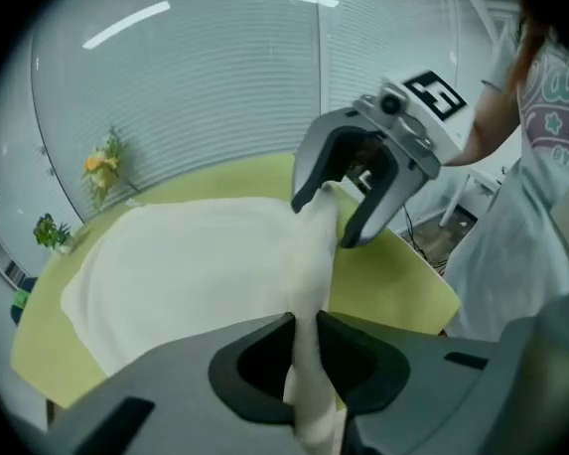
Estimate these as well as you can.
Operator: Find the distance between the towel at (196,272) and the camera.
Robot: Around 15.4 cm.
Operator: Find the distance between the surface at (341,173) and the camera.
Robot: Around 15.2 cm.
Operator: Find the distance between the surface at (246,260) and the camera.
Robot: Around 16.0 cm.
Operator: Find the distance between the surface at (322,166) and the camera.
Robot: Around 10.5 cm.
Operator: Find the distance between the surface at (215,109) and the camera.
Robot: Around 38.9 cm.
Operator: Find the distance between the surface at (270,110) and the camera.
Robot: Around 43.5 cm.
